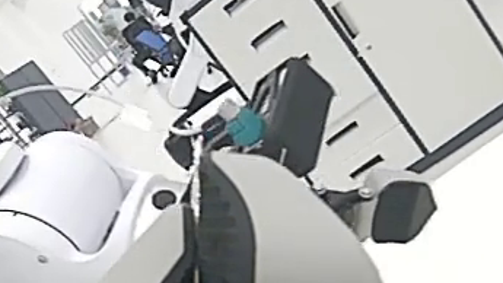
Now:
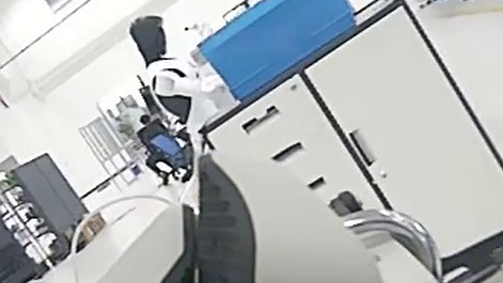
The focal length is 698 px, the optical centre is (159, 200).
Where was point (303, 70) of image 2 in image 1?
out of view
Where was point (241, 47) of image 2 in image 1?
out of view
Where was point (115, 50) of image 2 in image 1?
out of view
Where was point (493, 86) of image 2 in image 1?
out of view
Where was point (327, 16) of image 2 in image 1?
out of view
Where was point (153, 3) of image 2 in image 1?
out of view
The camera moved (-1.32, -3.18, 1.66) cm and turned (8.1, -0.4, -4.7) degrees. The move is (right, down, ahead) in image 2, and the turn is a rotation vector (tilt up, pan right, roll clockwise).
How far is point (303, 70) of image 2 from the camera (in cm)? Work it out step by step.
Match in image 1: out of view, so can't triangulate
Depth by eye: about 235.3 cm
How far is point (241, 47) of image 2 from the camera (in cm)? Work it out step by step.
Match in image 1: out of view, so can't triangulate
Depth by eye: about 238.5 cm
